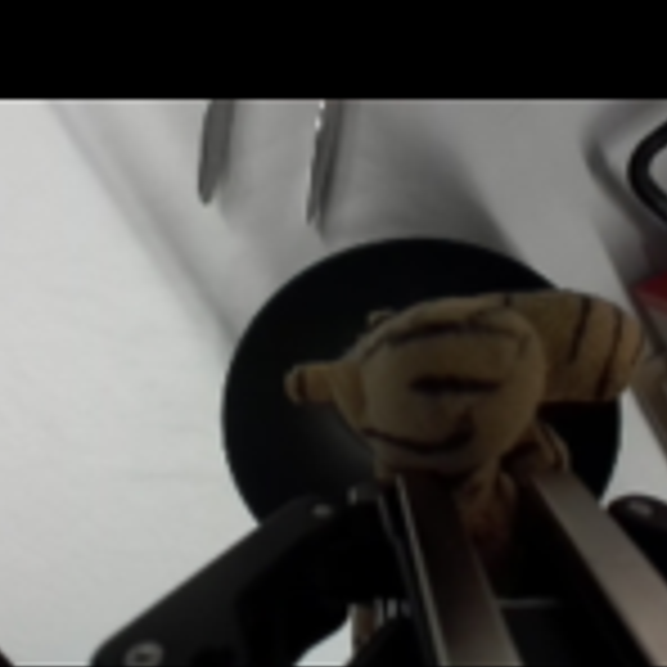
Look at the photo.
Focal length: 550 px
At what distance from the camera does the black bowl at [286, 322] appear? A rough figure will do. 10 in.
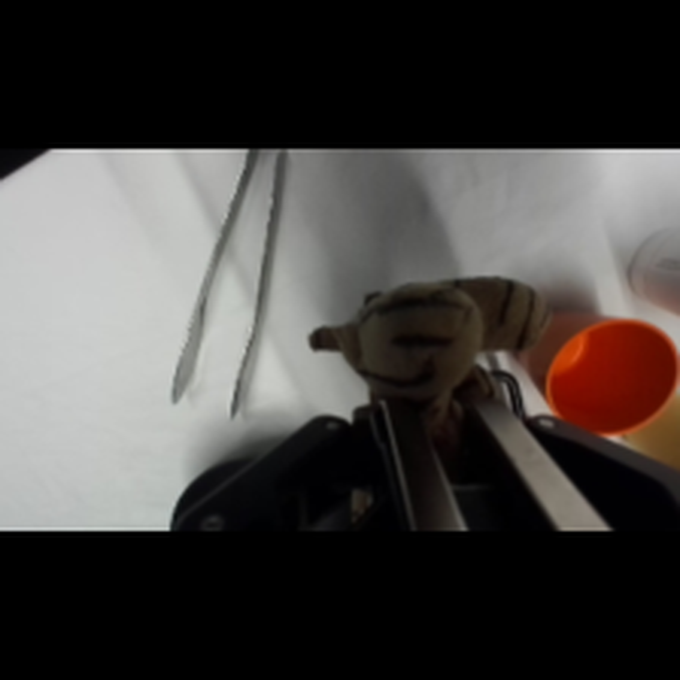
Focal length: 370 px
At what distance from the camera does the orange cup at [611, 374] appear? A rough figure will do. 11 in.
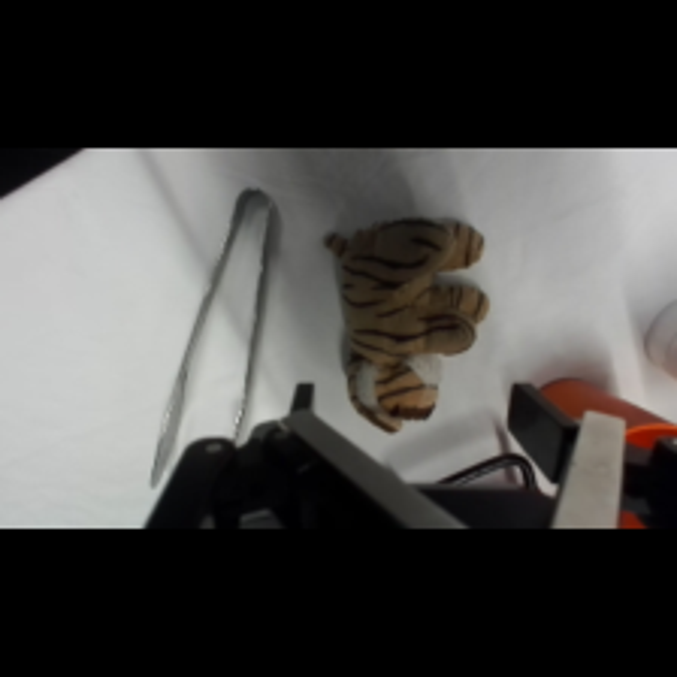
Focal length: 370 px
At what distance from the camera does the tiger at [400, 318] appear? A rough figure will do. 8 in.
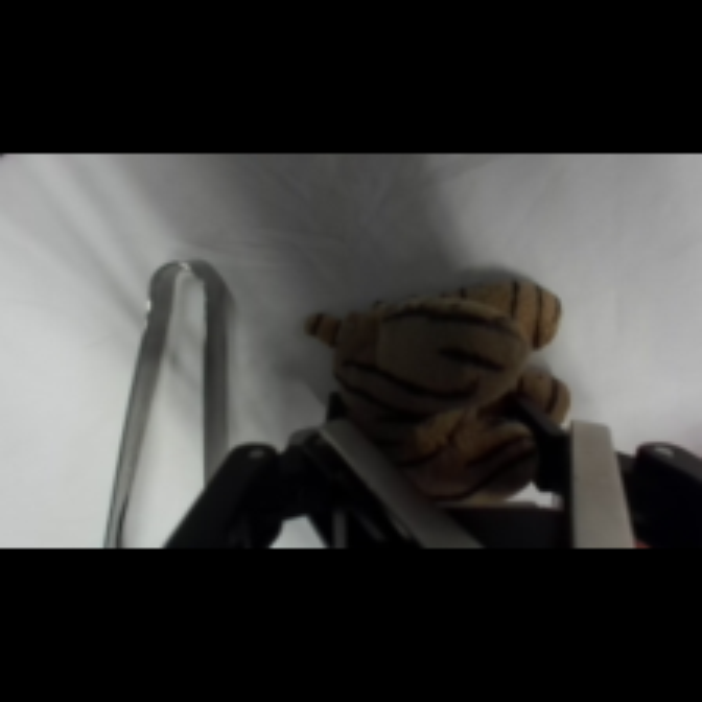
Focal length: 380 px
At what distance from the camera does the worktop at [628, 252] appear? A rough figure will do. 6 in.
